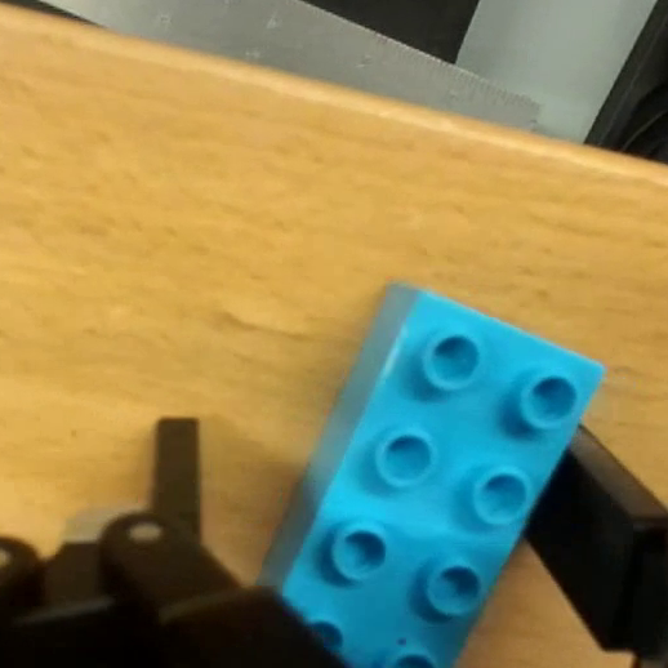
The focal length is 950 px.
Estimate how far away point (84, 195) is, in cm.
15.5
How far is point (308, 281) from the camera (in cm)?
16.0
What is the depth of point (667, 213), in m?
0.160
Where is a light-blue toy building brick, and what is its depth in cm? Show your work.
Location: (432, 482)
Endpoints: (318, 445), (519, 538)
Size in pixels = sqrt((519 - 318)^2 + (538 - 445)^2) = 221 px
Physical size: about 3.6 cm
Distance = focal length * physical size / size in pixels = 950 * 3.6 / 221 = 15.5 cm
